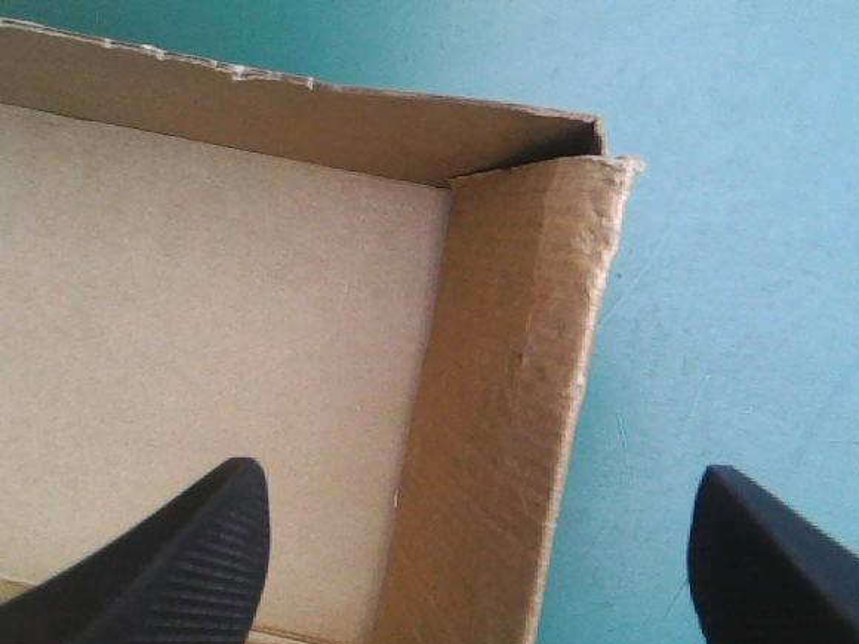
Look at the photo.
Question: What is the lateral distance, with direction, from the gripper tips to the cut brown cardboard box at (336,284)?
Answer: 51 millimeters to the left

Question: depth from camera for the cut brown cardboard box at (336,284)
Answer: 267 millimeters

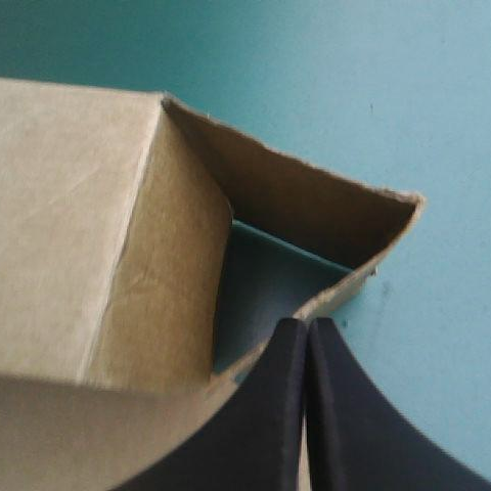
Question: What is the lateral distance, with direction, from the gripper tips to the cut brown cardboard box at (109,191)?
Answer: 65 millimeters to the left

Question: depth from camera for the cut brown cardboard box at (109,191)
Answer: 169 millimeters

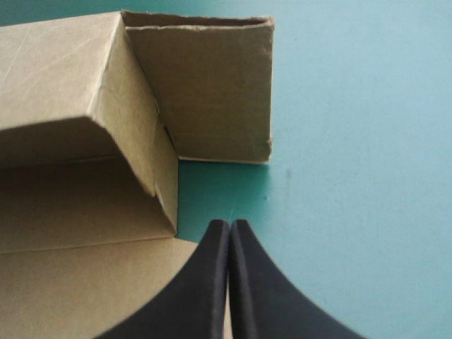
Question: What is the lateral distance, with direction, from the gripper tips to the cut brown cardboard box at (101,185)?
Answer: 133 millimeters to the left

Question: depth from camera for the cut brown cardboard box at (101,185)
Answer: 371 millimeters

